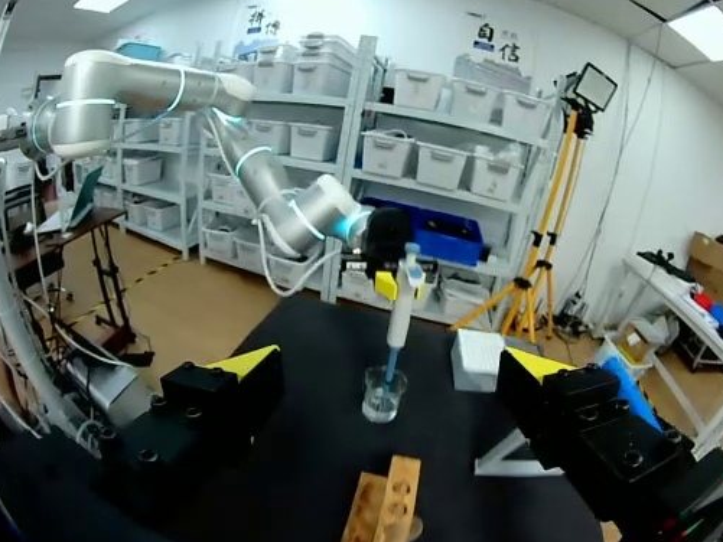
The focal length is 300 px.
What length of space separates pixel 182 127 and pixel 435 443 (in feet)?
8.575

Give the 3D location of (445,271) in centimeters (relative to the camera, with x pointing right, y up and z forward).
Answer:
(63.0, -0.9, 224.5)

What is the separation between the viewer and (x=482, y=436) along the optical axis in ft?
1.457

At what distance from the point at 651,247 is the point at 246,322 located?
3376 mm

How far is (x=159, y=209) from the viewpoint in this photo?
7.840ft

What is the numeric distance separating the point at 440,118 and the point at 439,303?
4.000ft

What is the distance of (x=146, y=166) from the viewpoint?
234.2cm

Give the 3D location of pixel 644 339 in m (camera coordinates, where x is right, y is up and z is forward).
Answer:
(1.880, -0.532, 1.354)

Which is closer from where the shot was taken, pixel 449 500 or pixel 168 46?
pixel 449 500

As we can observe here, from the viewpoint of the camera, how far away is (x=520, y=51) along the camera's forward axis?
1582mm

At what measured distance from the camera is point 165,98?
17.00 inches

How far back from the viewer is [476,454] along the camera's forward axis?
0.409 meters

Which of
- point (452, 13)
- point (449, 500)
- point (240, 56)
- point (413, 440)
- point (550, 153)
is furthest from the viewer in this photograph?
point (240, 56)

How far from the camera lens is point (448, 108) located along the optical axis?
1.551m

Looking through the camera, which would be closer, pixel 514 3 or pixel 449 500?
pixel 449 500

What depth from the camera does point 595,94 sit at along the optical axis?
1.014 m

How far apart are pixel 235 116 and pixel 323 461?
2.405 ft
